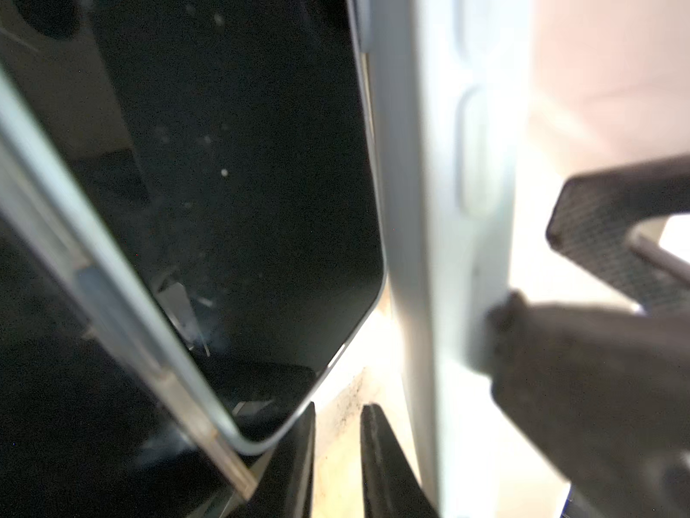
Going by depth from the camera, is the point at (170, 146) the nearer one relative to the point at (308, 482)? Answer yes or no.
Yes.

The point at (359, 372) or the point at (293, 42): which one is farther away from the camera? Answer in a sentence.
When the point at (359, 372) and the point at (293, 42) are compared by camera distance, the farther is the point at (359, 372).

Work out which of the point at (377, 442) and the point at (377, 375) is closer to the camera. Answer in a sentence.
Between the point at (377, 375) and the point at (377, 442), the nearer to the camera turns out to be the point at (377, 442).

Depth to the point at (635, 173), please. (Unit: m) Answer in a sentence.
The point at (635, 173) appears at a camera distance of 0.075 m.

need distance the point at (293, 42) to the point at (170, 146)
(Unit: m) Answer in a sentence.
The distance separating the point at (293, 42) and the point at (170, 146) is roughly 0.036 m.

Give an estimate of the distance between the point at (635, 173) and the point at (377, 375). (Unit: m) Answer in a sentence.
A string stretched from the point at (635, 173) to the point at (377, 375) would measure 0.119 m.

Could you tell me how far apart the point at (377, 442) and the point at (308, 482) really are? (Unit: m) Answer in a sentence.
The straight-line distance between the point at (377, 442) and the point at (308, 482) is 0.021 m.

